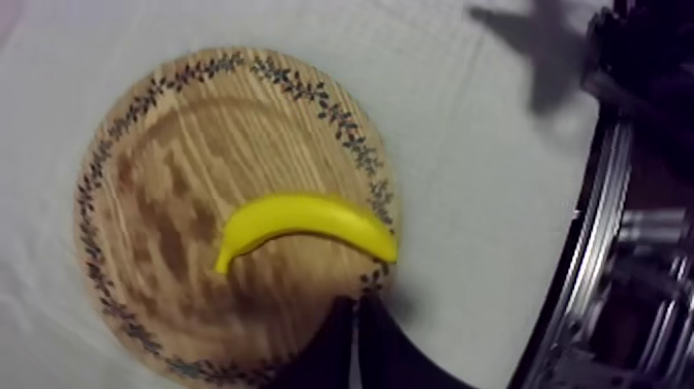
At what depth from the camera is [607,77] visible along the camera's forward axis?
1.100 feet

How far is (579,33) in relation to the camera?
1.100 ft

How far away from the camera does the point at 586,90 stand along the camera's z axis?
1.095 ft
